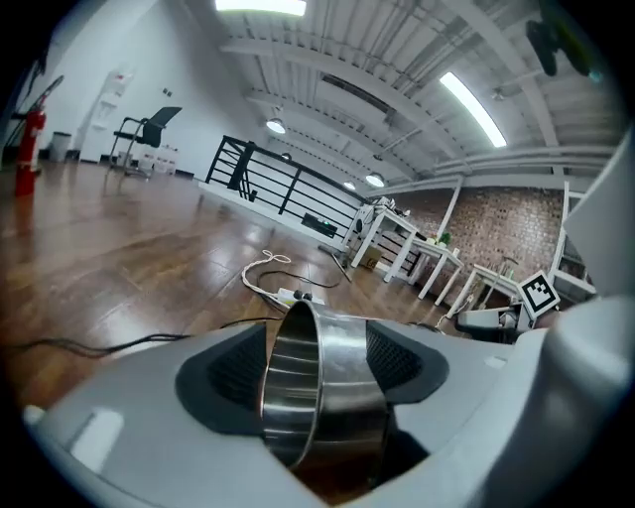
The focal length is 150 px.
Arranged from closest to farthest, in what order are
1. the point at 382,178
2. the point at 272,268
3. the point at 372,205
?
the point at 272,268 < the point at 372,205 < the point at 382,178

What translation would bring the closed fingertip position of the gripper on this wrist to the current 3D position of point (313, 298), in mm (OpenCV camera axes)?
(-21, 142, 472)

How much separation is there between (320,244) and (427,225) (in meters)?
2.668

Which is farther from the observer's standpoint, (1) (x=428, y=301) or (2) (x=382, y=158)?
(2) (x=382, y=158)

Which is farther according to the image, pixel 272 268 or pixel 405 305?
pixel 405 305

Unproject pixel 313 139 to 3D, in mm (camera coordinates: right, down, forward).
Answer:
(-115, -4054, 4761)

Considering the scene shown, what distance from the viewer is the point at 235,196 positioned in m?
2.161

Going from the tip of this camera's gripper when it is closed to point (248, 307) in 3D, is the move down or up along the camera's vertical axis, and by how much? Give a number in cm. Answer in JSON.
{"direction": "down", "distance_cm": 12.2}

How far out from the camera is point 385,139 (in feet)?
10.237

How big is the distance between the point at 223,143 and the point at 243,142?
35.4 centimetres

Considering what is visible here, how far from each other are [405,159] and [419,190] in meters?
0.990

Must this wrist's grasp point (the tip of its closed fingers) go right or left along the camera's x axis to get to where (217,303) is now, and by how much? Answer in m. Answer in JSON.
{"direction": "left", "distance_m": 0.287}

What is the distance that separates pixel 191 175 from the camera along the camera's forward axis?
277.0cm

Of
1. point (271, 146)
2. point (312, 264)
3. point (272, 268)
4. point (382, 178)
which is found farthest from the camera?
point (271, 146)

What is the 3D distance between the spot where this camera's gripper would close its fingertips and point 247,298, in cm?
42.8

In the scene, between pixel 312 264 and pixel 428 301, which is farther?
pixel 428 301

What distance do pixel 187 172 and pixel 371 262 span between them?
14.120ft

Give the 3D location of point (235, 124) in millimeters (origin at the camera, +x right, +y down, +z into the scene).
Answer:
(-2246, -3500, 3137)

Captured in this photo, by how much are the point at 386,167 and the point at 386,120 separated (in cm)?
221.7

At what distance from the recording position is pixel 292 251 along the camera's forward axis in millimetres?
1151

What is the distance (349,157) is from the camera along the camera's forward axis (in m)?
5.013

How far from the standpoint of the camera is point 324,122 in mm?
3187

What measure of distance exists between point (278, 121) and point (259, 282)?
3.899m

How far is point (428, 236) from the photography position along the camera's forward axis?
2.836 metres

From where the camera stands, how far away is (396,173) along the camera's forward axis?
4415 millimetres

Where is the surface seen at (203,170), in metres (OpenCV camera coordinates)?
(-2.930, -2.079, 3.087)

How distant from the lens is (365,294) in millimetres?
999
